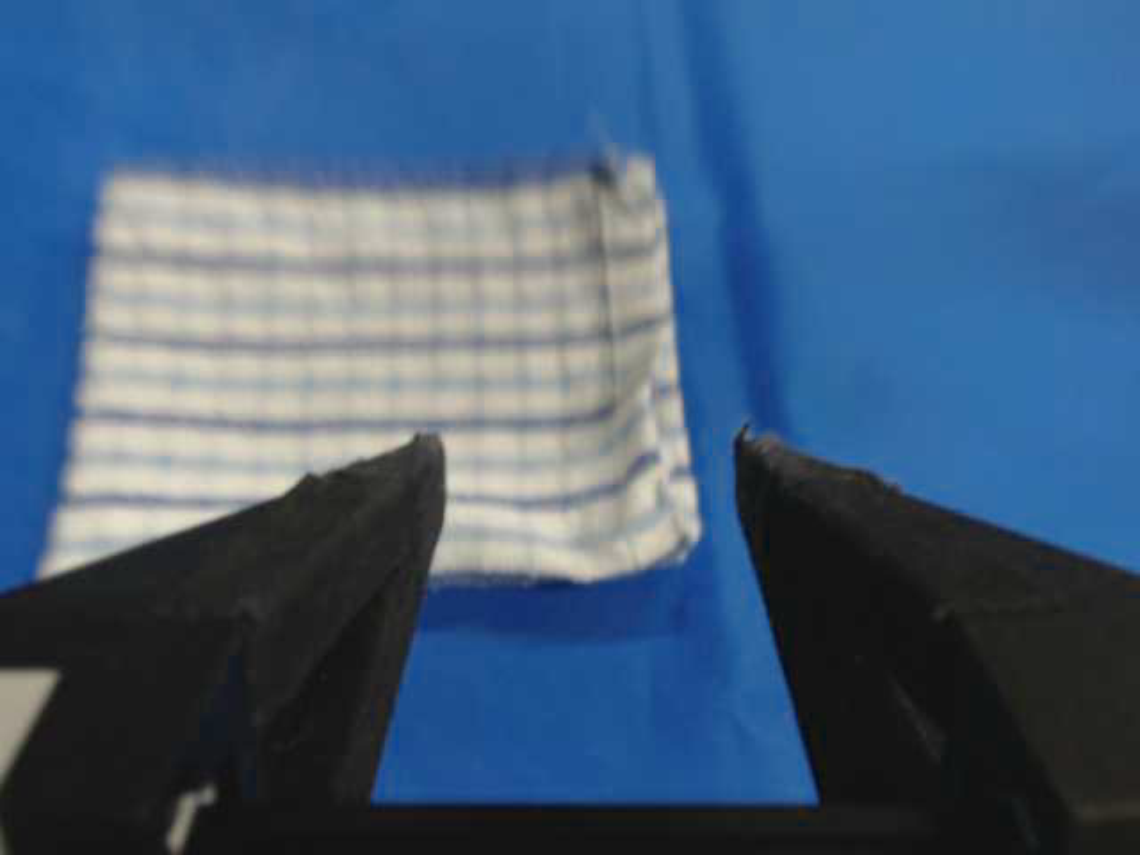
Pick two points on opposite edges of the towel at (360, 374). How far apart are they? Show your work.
Actual size ≈ 18.6 cm
Edges: (79, 382), (678, 367)
Size in pixels = √((678 - 79)² + (382 - 367)²) = 599 px
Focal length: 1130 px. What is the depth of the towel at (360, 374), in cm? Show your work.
Distance from the camera = focal length · actual size / size in pixels = 1130 · 18.6 / 599 = 35.1 cm
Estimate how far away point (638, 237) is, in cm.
37.0
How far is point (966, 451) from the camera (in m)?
0.340
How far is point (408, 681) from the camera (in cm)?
31.1
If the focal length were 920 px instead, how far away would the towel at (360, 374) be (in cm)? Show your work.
Distance from the camera = focal length · actual size / size in pixels = 920 · 18.6 / 599 = 28.6 cm
